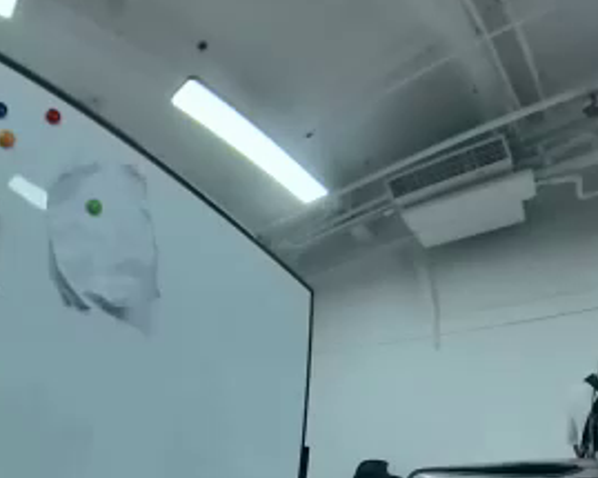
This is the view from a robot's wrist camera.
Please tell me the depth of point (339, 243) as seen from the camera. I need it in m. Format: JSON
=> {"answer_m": 3.822}
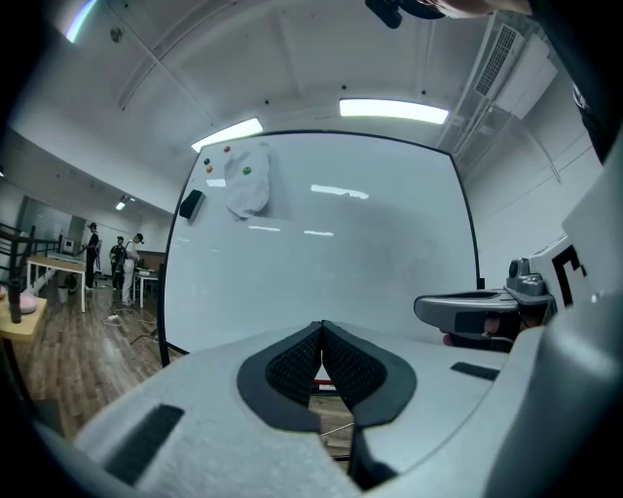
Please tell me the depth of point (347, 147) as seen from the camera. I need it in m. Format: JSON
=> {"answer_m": 0.487}
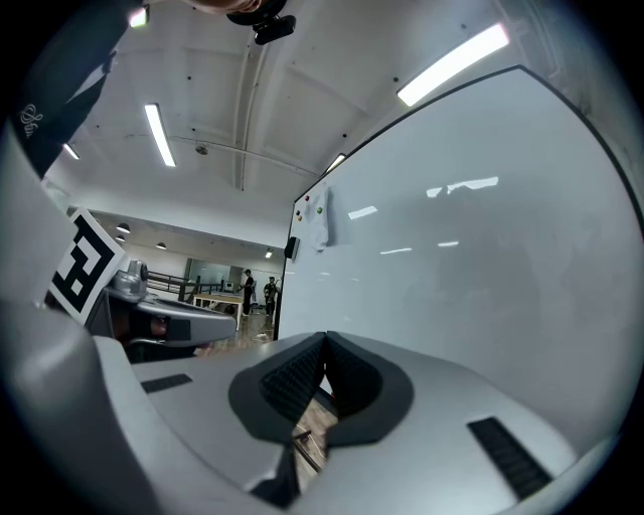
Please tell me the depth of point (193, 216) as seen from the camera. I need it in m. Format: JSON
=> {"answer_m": 2.706}
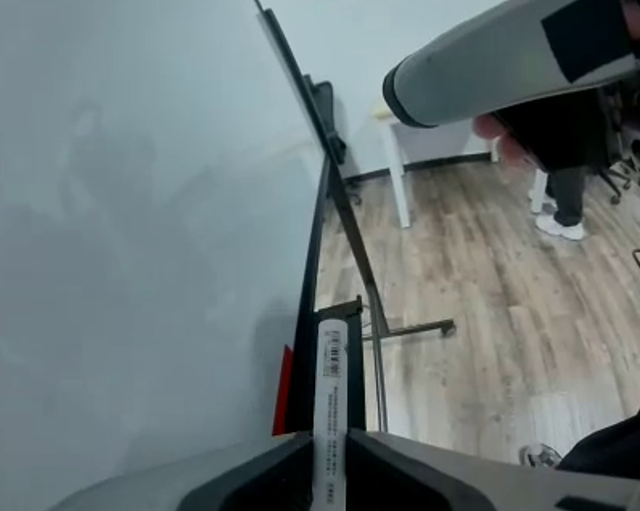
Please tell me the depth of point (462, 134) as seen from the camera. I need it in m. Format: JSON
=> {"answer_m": 1.945}
